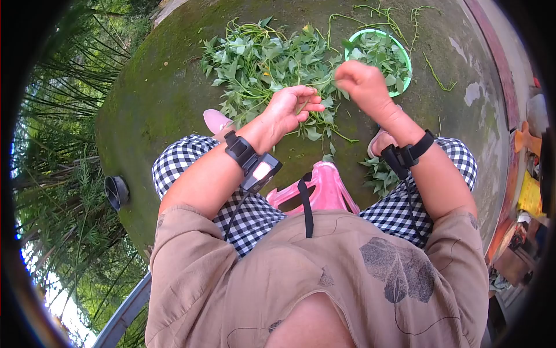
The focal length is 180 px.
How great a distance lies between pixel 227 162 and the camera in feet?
0.890

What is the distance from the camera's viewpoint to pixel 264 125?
290 millimetres

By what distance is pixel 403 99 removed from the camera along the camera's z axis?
60.5cm

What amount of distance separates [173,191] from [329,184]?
18.64 inches

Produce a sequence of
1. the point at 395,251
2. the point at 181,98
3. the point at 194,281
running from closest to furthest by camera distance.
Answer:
the point at 194,281 < the point at 395,251 < the point at 181,98

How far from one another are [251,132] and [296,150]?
47.5 centimetres

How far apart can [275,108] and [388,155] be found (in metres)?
0.227

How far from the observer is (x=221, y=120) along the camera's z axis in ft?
2.256

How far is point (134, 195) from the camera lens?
1063mm

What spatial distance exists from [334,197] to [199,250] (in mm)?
426

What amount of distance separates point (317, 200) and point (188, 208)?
0.388 m

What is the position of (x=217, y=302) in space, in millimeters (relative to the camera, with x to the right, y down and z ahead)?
(-71, 135, 145)

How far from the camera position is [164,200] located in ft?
0.785

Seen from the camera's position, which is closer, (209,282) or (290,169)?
(209,282)

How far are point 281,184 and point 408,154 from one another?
59.4 centimetres

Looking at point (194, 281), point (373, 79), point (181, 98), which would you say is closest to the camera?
point (194, 281)

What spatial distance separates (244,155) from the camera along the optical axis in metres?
0.278

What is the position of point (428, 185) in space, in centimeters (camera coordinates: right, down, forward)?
(24.0, 1.7, 22.6)

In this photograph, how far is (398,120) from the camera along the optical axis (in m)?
0.237

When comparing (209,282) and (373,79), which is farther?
(373,79)

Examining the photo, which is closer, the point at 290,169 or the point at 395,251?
the point at 395,251

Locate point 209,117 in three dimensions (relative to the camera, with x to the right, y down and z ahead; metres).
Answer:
(-0.331, -0.256, 0.712)

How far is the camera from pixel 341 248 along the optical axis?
0.216 meters
